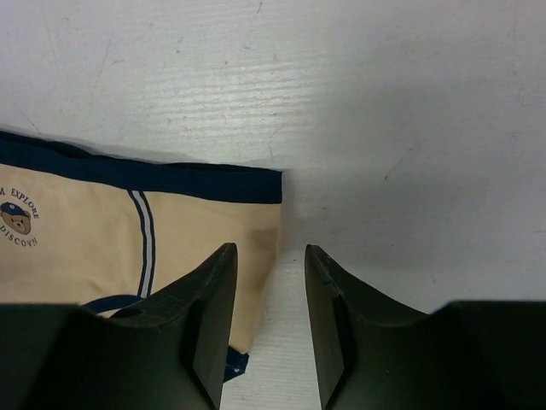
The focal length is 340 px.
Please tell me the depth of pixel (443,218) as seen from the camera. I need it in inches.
6.4 inches
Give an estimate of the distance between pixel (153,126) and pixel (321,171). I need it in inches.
3.6 inches
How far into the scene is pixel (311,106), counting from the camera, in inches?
6.3 inches
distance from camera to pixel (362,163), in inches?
6.4 inches
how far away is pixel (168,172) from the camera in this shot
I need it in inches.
6.9 inches
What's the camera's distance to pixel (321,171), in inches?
6.6 inches
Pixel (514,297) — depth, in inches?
6.5 inches
